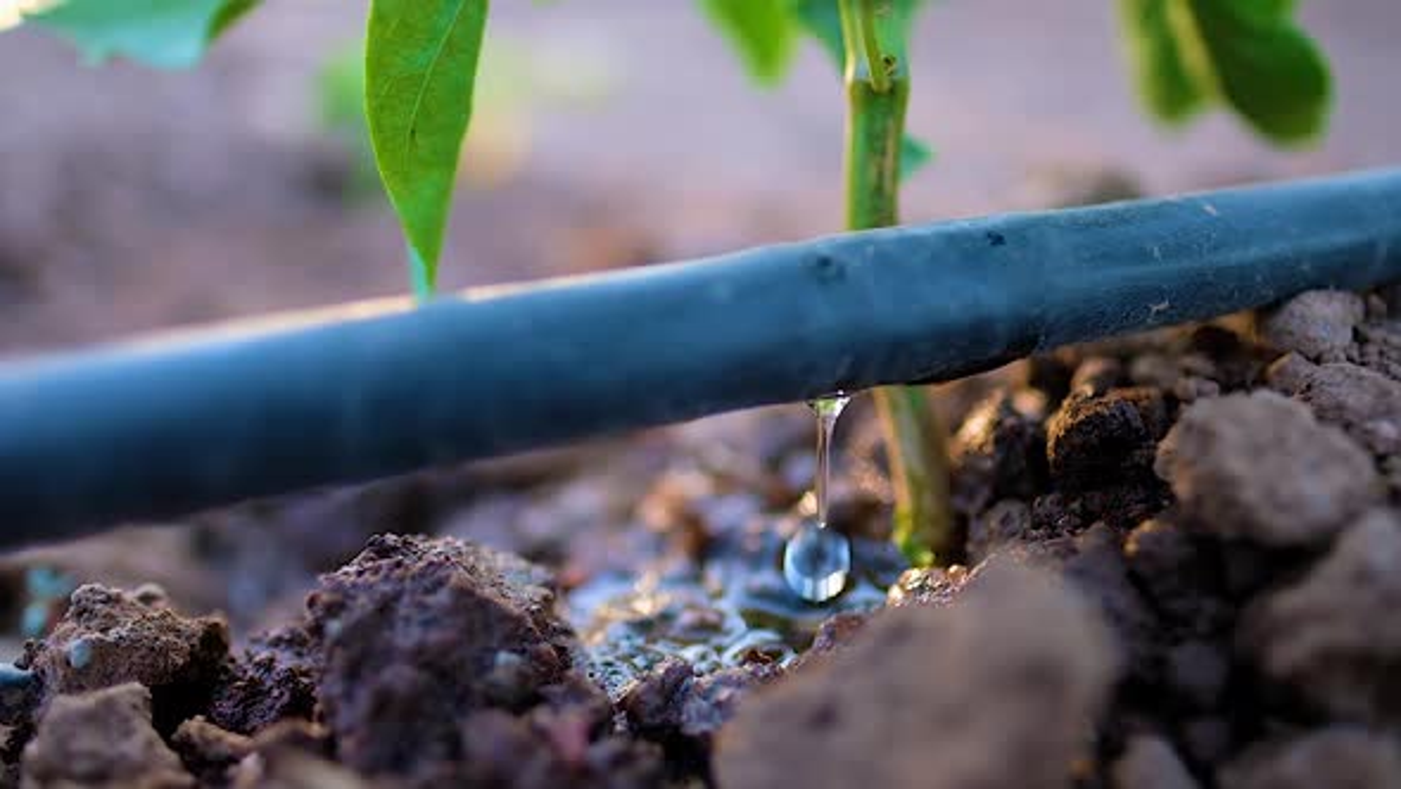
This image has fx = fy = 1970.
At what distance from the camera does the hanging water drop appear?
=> The scene depth at the hanging water drop is 0.209 m.
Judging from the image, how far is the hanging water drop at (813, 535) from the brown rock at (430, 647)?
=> The distance separating the hanging water drop at (813, 535) and the brown rock at (430, 647) is roughly 0.062 m.
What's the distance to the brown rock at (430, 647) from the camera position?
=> The brown rock at (430, 647) appears at a camera distance of 0.157 m.
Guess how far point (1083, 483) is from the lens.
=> The z-distance from the camera to point (1083, 483) is 0.181 m.
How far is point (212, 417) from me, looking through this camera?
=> The estimated depth of point (212, 417) from the camera is 0.140 m.
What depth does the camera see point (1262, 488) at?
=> From the lens, point (1262, 488) is about 0.148 m away.
